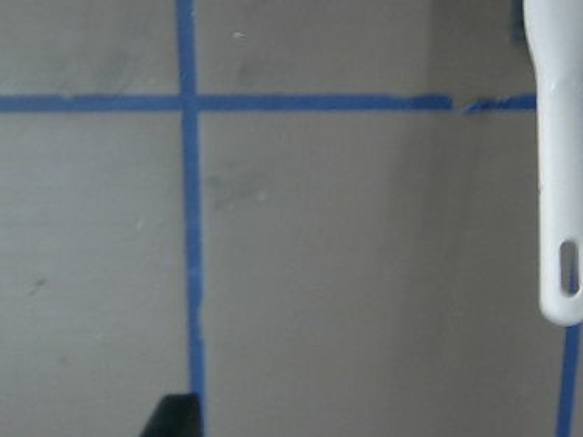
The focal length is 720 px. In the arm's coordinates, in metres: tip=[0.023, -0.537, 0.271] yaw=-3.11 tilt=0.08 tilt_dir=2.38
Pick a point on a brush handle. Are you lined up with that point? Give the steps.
Brush handle: at (566, 257)
Going straight down, the gripper lands at: (361, 171)
Error right in the picture ≈ 0.101 m
Error up in the picture ≈ -0.035 m
Picture right, in the arm's axes = (cos(yaw), sin(yaw)) = (cos(-3.11), sin(-3.11)) = (-1.000, -0.032)
Picture up, in the arm's axes = (-sin(yaw), cos(yaw)) = (0.032, -1.000)
Move = error right × picture right + error up × picture up = 0.101 × (-1.000, -0.032) + (-0.035) × (0.032, -1.000) = (-0.102, 0.032) m
Goal = tip + move = (0.023, -0.537) + (-0.102, 0.032) = (-0.079, -0.505) m
Distance to move = √((-0.102)² + 0.032²) = 0.107 m
Lined up (within 0.02 m)? 0.107 ≥ 0.02, so no
